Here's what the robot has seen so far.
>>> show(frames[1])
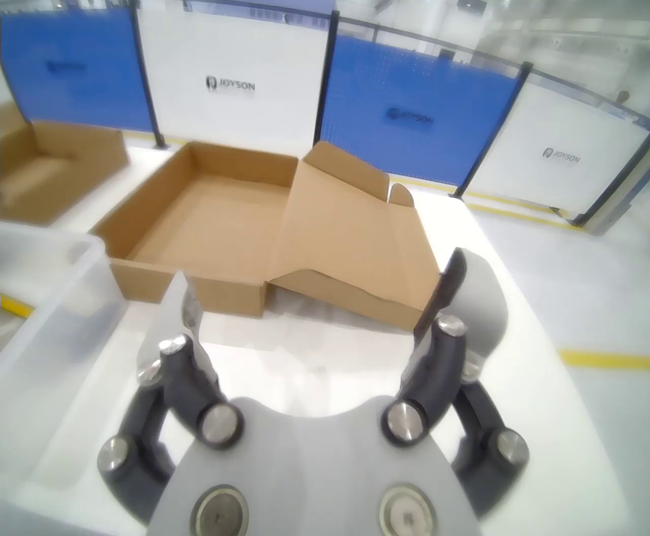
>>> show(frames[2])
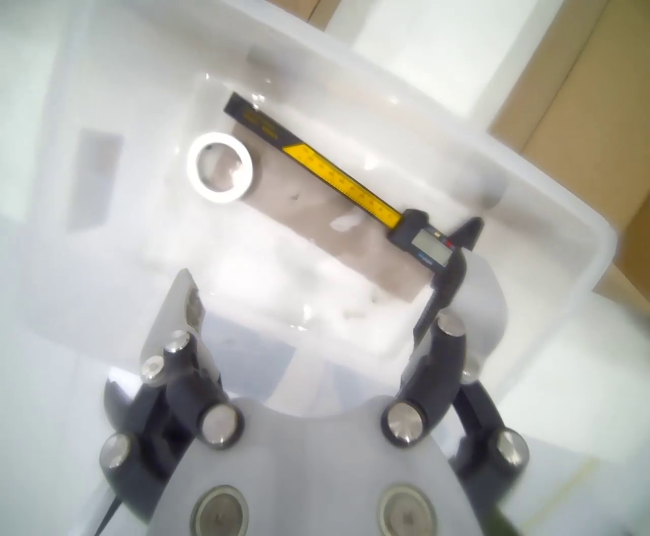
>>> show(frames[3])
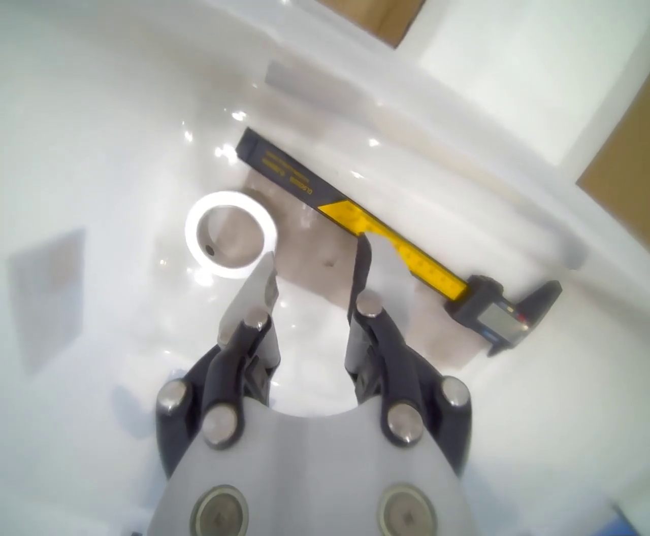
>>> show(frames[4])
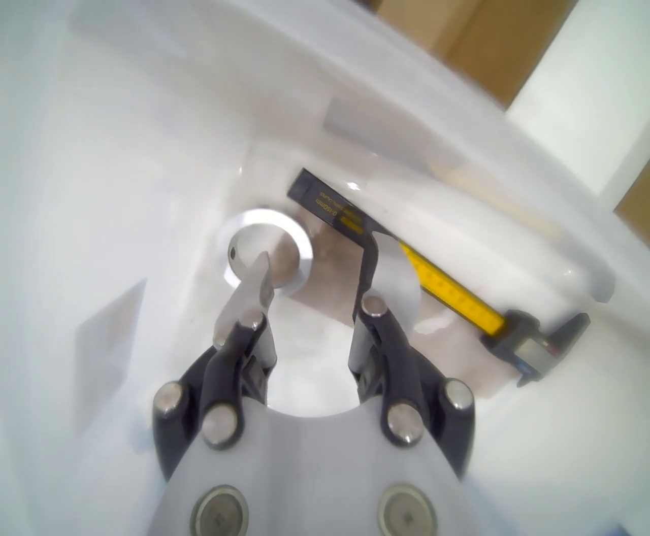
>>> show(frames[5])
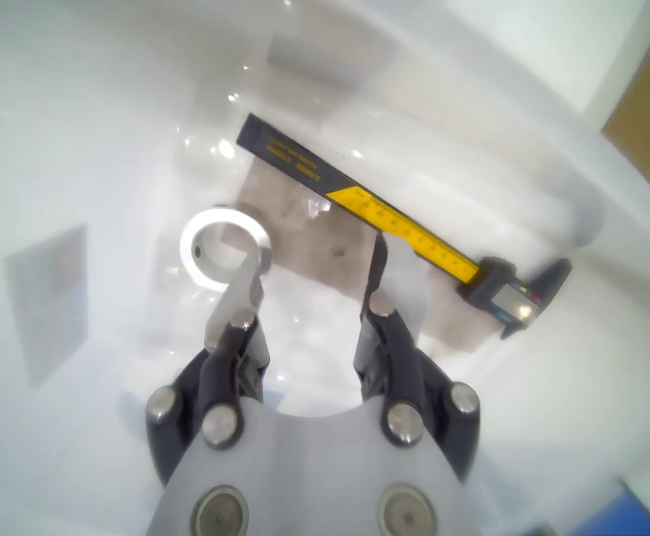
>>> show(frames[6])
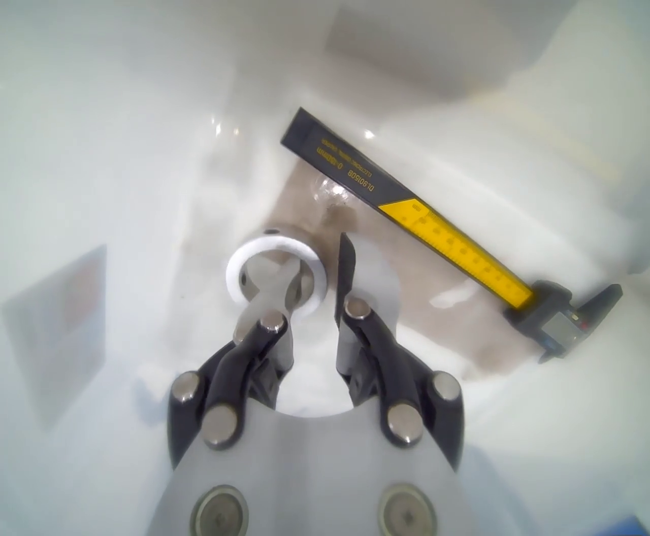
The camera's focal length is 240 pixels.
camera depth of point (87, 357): 0.16m
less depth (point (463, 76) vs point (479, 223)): Point (463, 76)
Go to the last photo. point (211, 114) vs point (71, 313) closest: Point (211, 114)
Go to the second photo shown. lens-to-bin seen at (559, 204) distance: 0.12m
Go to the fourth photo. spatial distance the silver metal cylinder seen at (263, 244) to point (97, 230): 0.09m
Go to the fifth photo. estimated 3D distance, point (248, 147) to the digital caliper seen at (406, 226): 0.09m
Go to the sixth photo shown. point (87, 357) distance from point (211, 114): 0.18m
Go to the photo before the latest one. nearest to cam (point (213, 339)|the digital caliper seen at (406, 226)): Point (213, 339)
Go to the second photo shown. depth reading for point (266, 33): 0.10m
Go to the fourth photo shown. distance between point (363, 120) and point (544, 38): 0.10m
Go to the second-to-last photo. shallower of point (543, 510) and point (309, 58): Point (309, 58)
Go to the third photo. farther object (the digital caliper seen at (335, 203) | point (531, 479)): Point (531, 479)
